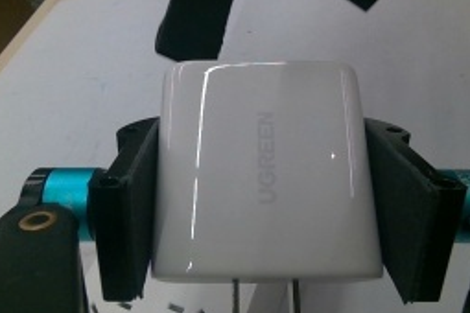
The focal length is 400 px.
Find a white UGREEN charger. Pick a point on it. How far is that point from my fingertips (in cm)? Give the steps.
Where the fingertips would meet: at (257, 172), depth ≈ 11.4 cm
White UGREEN charger: at (264, 218), depth ≈ 8.6 cm
Ahead = object depth - fingertip depth = 8.6 - 11.4 = -2.8 cm
Right of the fingertips ≈ -0.1 cm
Down from the fingertips ≈ 0.8 cm
Distance = √(ahead² + right² + down²) = √((-2.8)² + (-0.1)² + 0.8²) = 2.9 cm
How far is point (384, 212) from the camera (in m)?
0.086
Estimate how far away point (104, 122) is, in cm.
32.5
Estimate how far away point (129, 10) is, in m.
0.447
